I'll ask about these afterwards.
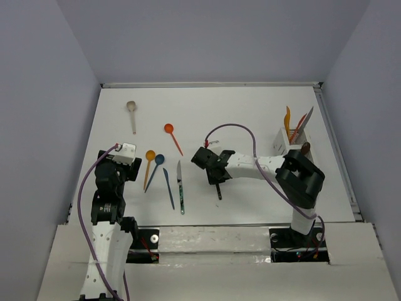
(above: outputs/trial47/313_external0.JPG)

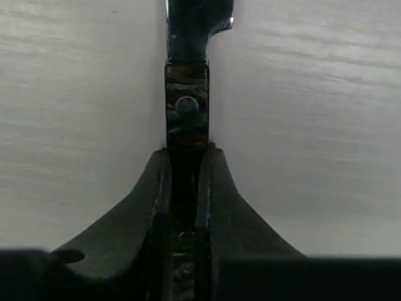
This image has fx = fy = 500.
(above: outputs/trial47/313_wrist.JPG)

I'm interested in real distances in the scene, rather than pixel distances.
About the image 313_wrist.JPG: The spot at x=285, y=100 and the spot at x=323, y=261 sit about 4 inches from each other.
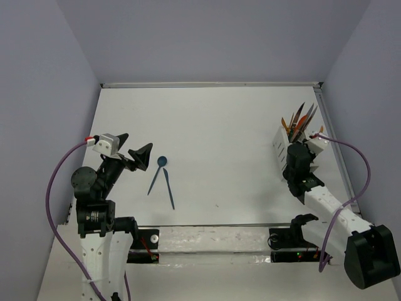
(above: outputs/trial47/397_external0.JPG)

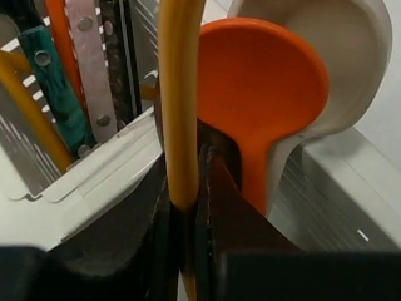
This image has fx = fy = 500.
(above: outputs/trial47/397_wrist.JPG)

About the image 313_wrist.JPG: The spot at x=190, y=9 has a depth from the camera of 5 inches.
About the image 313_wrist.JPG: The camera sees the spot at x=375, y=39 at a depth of 5 inches.
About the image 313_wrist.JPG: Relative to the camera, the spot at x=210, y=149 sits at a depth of 6 inches.
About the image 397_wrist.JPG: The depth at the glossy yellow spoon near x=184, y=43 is 3 inches.
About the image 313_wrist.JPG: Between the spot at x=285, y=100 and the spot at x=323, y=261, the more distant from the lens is the spot at x=285, y=100.
